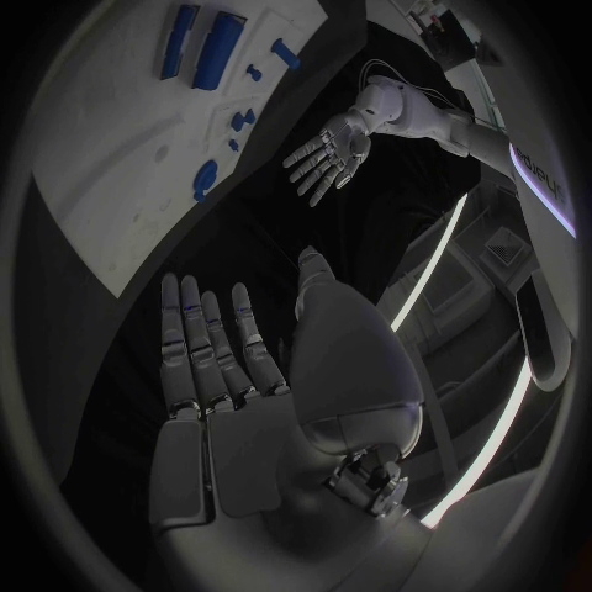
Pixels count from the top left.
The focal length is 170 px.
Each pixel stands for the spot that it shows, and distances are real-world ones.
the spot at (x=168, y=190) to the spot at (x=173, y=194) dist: 20 mm.
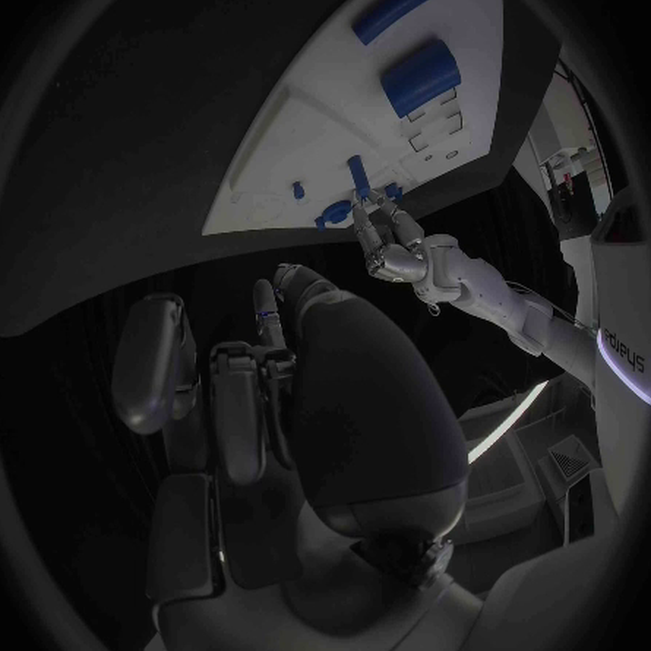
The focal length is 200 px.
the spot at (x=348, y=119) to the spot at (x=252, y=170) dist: 100 mm.
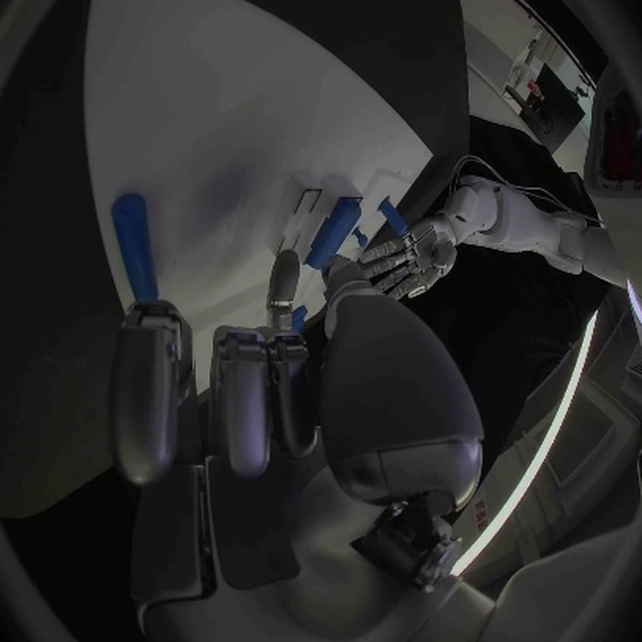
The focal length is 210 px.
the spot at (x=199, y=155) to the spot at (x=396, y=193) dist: 251 mm.
